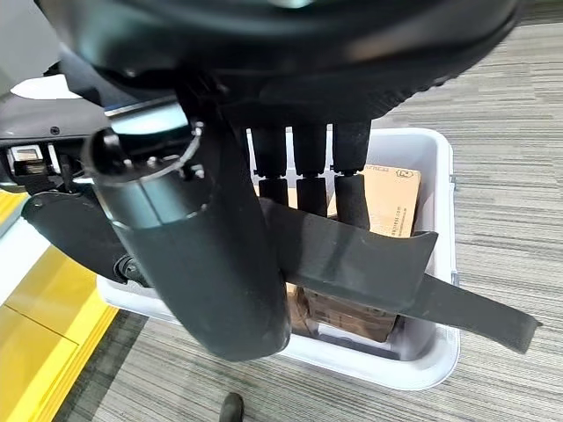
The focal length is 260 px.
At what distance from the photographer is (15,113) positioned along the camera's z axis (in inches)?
4.85

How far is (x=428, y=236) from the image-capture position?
104 millimetres

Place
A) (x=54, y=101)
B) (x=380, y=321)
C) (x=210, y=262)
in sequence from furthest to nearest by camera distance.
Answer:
(x=380, y=321) > (x=54, y=101) > (x=210, y=262)

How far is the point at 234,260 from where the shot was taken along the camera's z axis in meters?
0.07

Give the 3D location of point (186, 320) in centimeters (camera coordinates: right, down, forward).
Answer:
(-2.8, 3.1, 7.9)

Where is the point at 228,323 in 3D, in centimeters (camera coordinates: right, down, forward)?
(-1.6, 3.2, 8.0)

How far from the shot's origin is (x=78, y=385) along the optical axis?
855mm

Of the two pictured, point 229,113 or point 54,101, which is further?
point 54,101

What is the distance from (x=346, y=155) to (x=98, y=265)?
0.16 metres

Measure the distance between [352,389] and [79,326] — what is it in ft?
2.52

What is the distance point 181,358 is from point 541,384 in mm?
921

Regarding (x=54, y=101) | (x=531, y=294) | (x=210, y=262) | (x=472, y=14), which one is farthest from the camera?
(x=531, y=294)

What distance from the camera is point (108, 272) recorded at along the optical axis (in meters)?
0.16

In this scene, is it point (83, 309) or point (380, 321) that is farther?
point (83, 309)

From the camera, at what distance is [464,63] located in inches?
2.04

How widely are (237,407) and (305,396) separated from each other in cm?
18.5

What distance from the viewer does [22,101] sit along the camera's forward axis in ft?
0.41

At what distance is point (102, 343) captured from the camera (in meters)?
0.93

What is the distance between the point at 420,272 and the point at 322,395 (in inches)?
28.19

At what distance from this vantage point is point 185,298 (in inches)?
2.78

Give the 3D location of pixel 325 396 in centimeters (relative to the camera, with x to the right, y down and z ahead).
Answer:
(11.3, 44.9, 66.8)

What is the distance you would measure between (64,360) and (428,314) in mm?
939

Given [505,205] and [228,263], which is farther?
[505,205]
